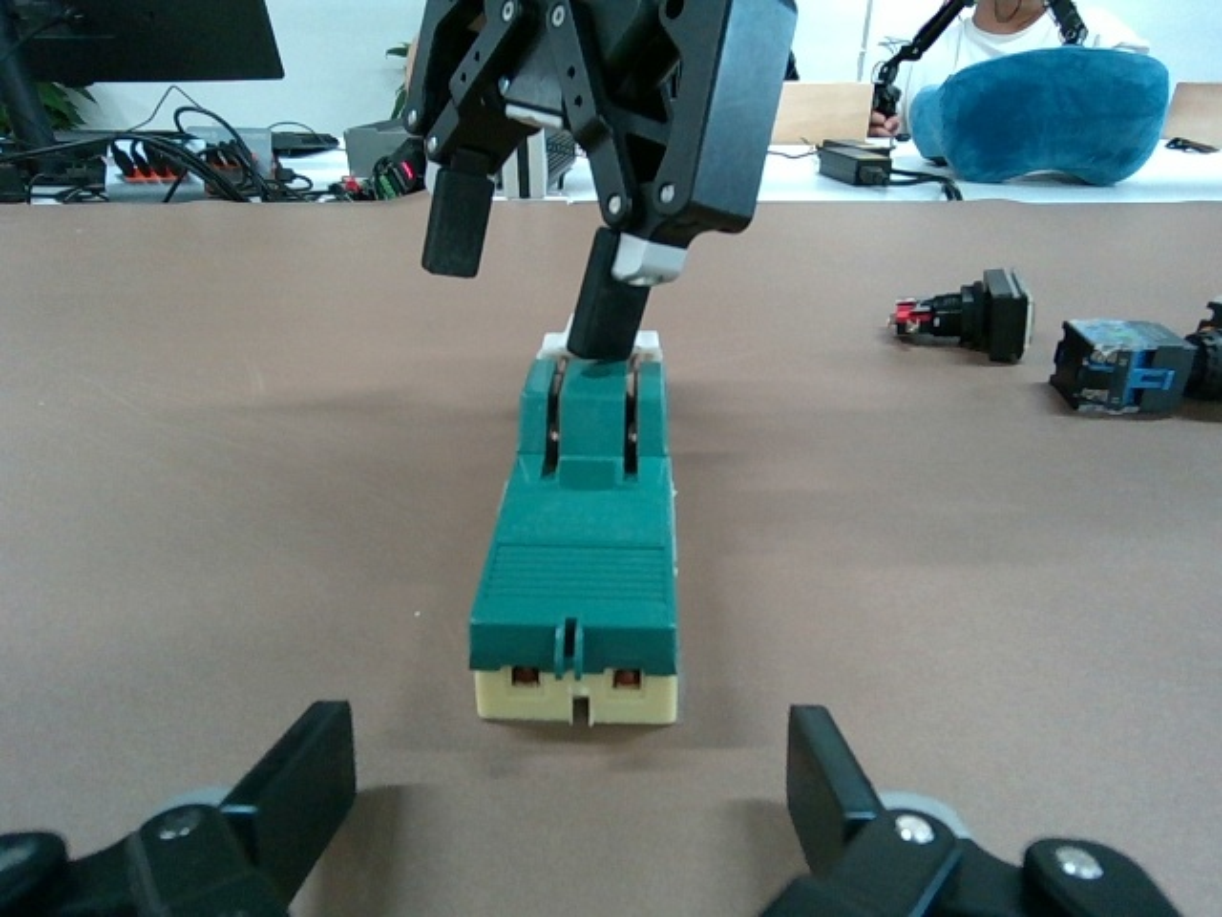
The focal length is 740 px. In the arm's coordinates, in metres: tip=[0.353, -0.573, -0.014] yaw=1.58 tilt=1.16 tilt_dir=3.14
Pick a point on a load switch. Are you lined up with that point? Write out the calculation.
Load switch: at (575, 556)
Where the gripper would land if it went straight down: (570, 746)
Gap right in the image ≈ 0.001 m
Gap up in the image ≈ 0.023 m
Image right, in the arm's axes = (cos(yaw), sin(yaw)) = (cos(1.58), sin(1.58)) = (-0.009, 1.000)
Image up, in the arm's axes = (-sin(yaw), cos(yaw)) = (-1.000, -0.009)
Move = gap right × image right + gap up × image up = 0.001 × (-0.009, 1.000) + 0.023 × (-1.000, -0.009) = (-0.023, 0.001) m
New position = tip + move = (0.353, -0.573) + (-0.023, 0.001) = (0.330, -0.572) m
Length of the move = √((-0.023)² + 0.001²) = 0.023 m
Lined up (within 0.02 m)? 0.023 ≥ 0.02, so no
